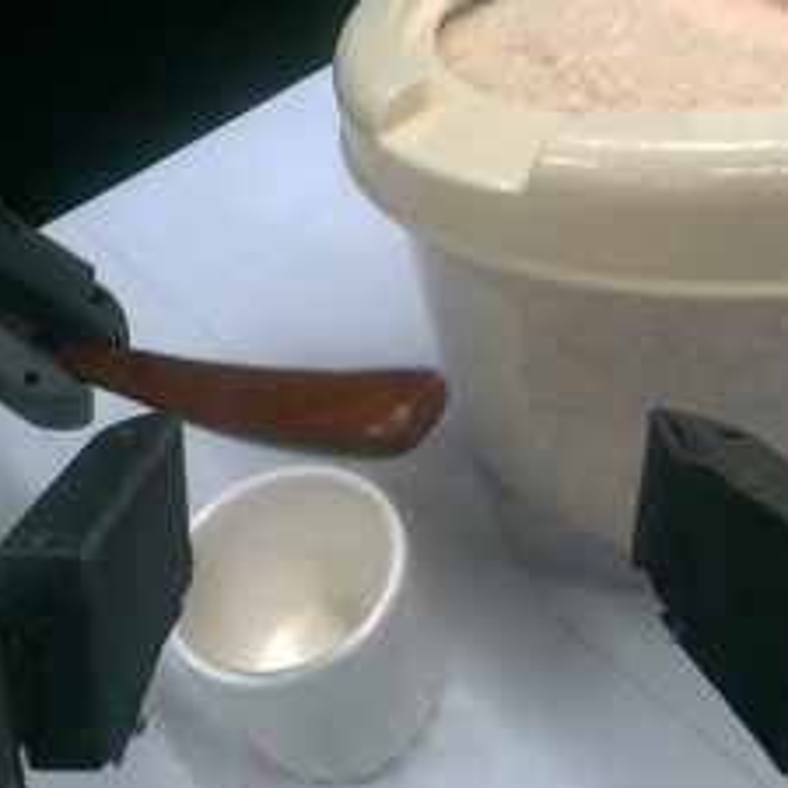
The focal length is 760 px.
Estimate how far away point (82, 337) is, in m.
0.17
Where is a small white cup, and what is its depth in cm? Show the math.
Location: (257, 632)
Opposite edges: (258, 479), (340, 779)
Size in the image = √((340 - 258)² + (779 - 479)²) = 311 px
Real size ≈ 8.4 cm
Depth = focal length × real size / size in the image = 760 × 8.4 / 311 = 20.5 cm
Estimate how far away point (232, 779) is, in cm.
22.4
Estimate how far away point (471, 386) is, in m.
0.22
